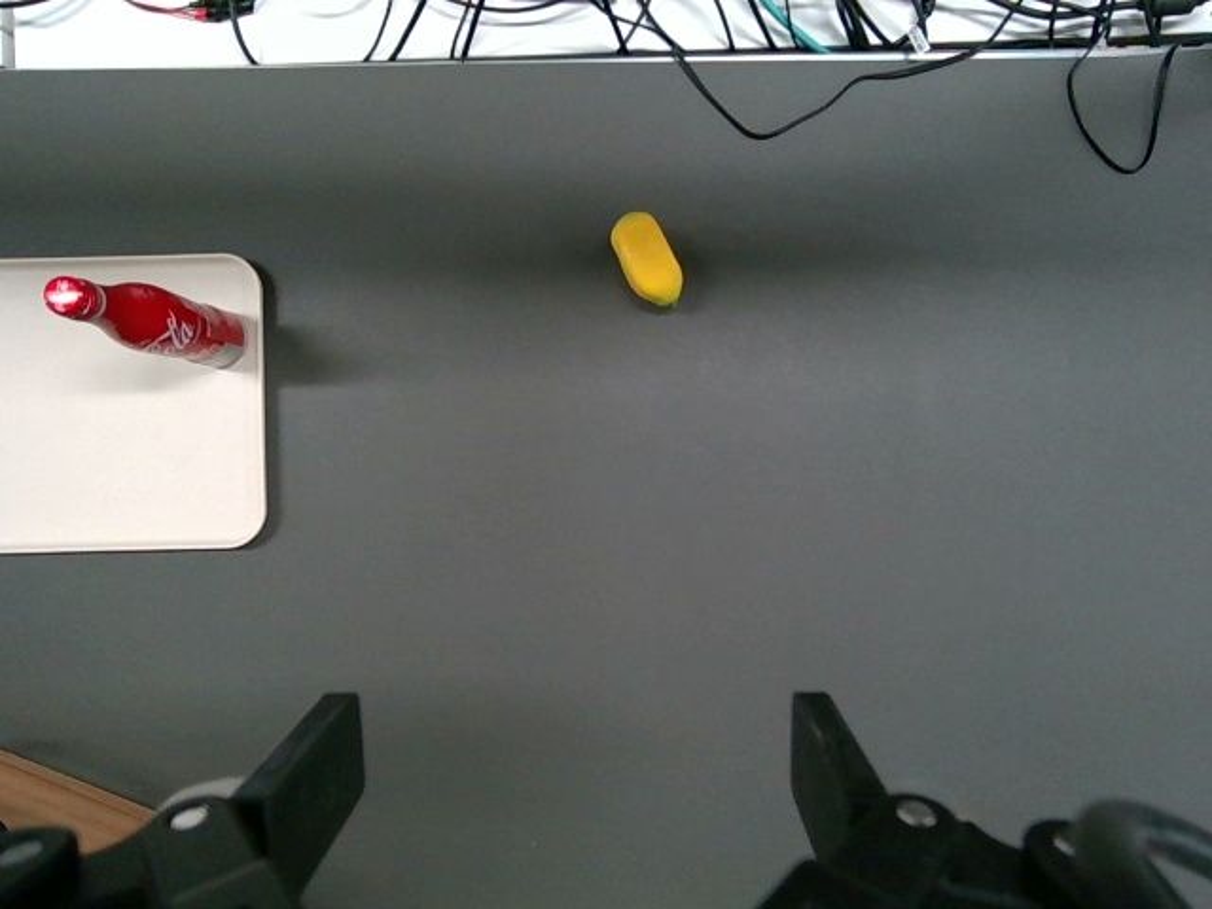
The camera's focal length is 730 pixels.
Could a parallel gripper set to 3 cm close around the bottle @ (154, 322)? No
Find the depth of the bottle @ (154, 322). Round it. About 54 cm
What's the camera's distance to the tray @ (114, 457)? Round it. About 66 cm
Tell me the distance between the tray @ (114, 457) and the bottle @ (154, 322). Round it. About 19 cm
